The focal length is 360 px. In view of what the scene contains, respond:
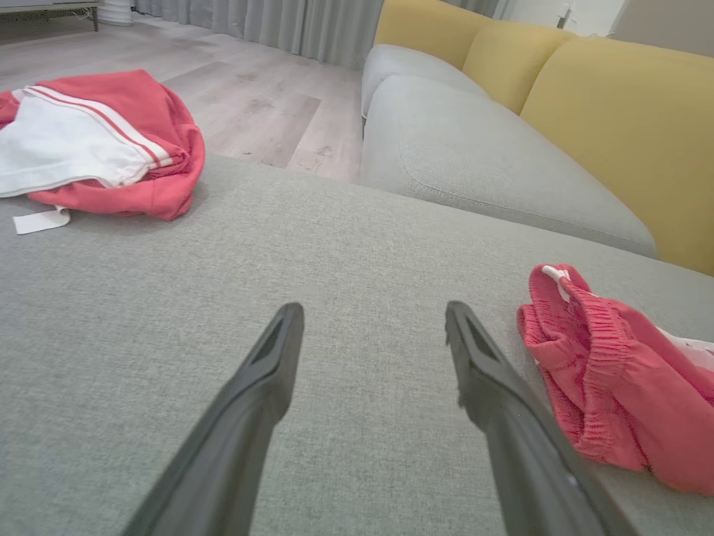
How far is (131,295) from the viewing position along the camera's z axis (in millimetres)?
220

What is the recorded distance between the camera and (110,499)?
143mm

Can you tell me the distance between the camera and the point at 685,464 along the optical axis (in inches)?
6.95

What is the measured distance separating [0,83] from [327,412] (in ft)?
6.30

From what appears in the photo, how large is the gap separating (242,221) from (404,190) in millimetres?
386

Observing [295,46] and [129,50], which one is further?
[295,46]

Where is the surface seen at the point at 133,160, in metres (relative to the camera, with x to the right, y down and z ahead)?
(-0.176, -0.085, 0.295)

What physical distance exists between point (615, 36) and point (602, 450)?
1961mm

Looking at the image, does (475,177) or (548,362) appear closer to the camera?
(548,362)

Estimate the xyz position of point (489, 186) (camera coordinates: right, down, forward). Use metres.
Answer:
(0.232, -0.143, 0.633)

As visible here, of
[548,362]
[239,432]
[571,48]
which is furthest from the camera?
[571,48]

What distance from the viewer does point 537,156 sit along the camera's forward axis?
2.649ft

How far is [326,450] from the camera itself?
17.4cm

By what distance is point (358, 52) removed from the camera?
3.33m

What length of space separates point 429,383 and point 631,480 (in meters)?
0.13

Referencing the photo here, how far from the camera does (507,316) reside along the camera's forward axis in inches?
10.86

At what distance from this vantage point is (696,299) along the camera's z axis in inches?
15.49

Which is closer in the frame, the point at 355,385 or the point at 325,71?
the point at 355,385

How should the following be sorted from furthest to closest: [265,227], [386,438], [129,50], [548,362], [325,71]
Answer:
[325,71] → [129,50] → [265,227] → [548,362] → [386,438]

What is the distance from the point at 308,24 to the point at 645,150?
126.85 inches

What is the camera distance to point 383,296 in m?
0.27

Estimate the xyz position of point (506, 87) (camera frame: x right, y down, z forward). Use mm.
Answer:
(684, -823, 1646)

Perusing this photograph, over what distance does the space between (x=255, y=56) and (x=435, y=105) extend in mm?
2320
